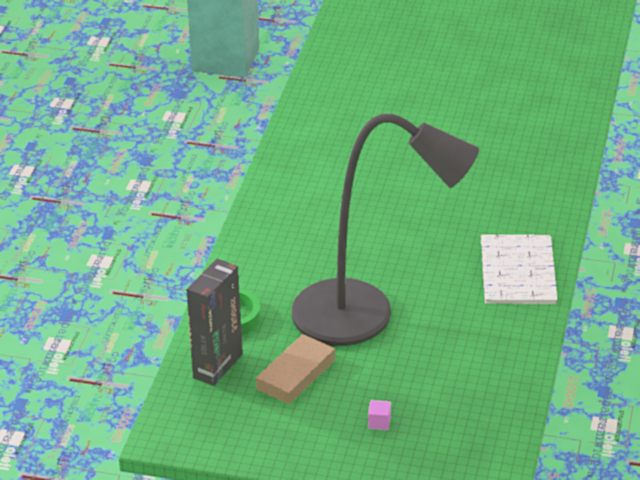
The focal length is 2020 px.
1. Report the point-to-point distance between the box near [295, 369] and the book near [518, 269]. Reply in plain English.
Looks like 0.4 m.
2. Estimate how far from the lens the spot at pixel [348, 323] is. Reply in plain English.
It's 3.2 m away.
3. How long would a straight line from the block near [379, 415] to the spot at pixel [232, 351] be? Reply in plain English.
Looks like 0.3 m.
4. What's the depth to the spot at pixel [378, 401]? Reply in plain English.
It's 3.1 m away.
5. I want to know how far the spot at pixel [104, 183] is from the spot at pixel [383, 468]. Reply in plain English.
Looks like 2.2 m.
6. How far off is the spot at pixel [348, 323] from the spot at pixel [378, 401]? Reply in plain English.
About 0.2 m, straight-line.
